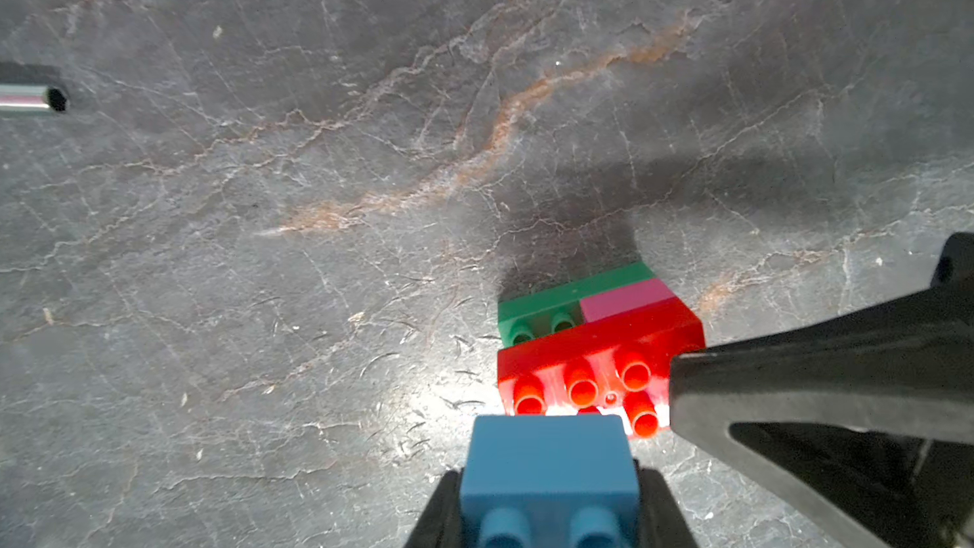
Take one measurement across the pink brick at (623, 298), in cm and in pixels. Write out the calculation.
Actual span ≈ 3.3 cm
Edge pixels: (582, 311), (666, 286)
Span in the image = √((666 − 582)² + (311 − 286)²) = 88 px
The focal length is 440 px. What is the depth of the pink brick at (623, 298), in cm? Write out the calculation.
Distance = focal length × actual span / span in the image = 440 × 3.3 / 88 = 16.5 cm
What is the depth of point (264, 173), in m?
0.160
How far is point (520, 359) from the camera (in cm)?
15.0
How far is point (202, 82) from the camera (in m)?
0.150
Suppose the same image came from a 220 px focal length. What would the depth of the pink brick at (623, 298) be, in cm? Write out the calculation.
Distance = focal length × actual span / span in the image = 220 × 3.3 / 88 = 8.2 cm
